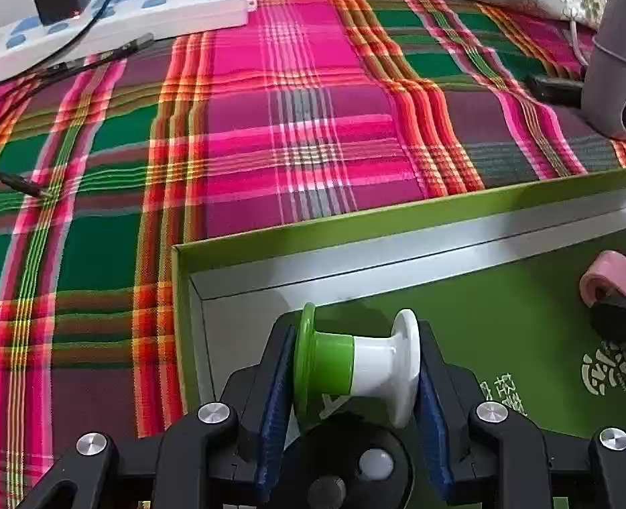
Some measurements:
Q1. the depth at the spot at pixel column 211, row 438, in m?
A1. 0.074

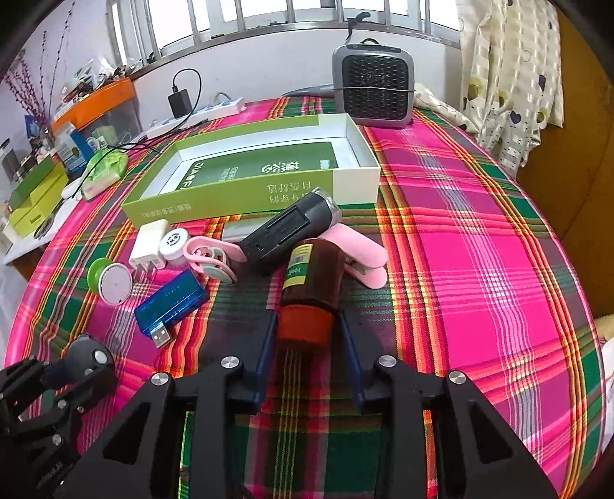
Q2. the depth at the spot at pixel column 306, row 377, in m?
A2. 0.110

